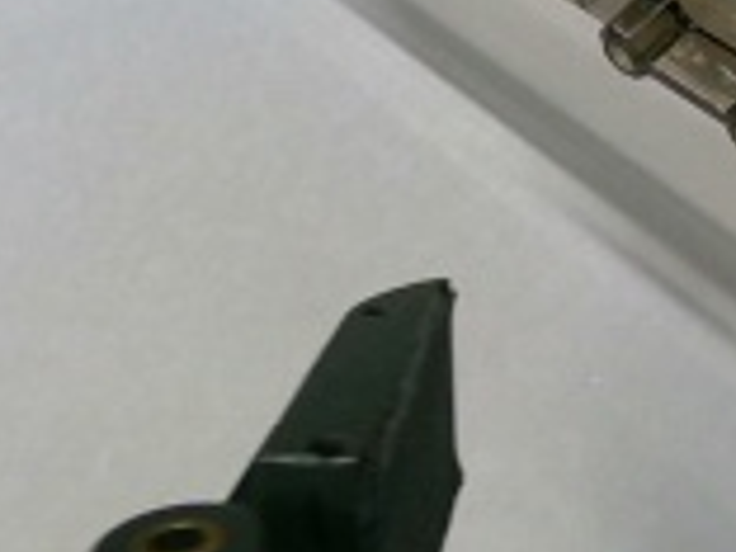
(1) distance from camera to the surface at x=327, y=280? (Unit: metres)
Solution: approx. 0.197 metres
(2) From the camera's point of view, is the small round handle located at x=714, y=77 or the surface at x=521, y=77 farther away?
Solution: the surface at x=521, y=77
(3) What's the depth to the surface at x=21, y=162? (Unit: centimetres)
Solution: approx. 23.9 centimetres
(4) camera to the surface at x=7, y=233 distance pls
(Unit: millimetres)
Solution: approx. 228 millimetres
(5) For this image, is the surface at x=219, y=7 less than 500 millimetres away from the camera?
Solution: yes
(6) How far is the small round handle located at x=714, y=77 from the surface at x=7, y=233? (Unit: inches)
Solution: approx. 5.9 inches
